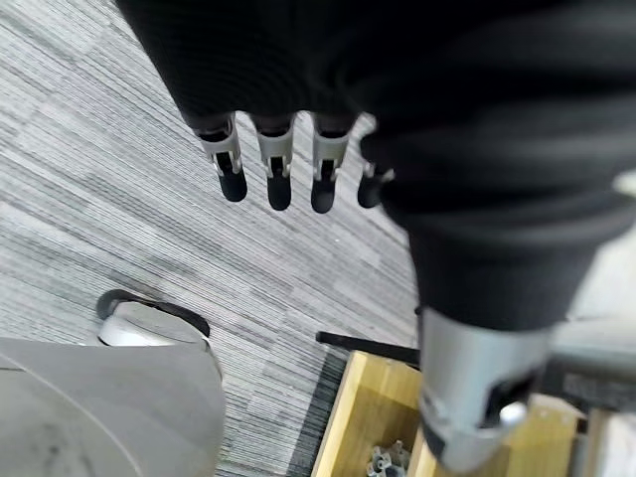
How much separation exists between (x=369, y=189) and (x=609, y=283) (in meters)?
0.681

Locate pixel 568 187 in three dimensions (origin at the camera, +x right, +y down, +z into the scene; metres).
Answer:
(0.036, -0.010, 0.046)

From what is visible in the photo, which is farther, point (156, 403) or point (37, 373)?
point (156, 403)

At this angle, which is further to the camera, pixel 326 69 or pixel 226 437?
pixel 226 437

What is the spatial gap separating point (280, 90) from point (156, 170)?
1.857 feet

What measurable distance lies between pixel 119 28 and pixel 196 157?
246 millimetres

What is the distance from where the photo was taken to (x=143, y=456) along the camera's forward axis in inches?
4.67

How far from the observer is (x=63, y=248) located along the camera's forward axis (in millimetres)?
474

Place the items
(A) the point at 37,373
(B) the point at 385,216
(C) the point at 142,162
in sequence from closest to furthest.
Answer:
(A) the point at 37,373 < (C) the point at 142,162 < (B) the point at 385,216

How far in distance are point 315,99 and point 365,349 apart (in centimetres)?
52.1

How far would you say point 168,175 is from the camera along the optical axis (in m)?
0.559

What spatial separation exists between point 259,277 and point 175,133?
0.311m

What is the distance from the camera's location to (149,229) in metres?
0.537

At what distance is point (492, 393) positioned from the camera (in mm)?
66

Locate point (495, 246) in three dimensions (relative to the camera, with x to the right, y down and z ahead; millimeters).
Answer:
(27, -2, 50)

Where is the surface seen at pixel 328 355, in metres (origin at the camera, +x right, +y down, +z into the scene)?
(0.006, 0.221, 0.702)

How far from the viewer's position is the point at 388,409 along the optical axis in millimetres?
620

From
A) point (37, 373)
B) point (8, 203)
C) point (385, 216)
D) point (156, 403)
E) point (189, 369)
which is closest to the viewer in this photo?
point (37, 373)

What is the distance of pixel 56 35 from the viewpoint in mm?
488

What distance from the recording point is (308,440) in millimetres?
658

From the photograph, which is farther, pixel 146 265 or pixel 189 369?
pixel 146 265

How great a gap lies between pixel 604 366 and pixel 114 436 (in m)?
0.381

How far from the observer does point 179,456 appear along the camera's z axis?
5.23 inches
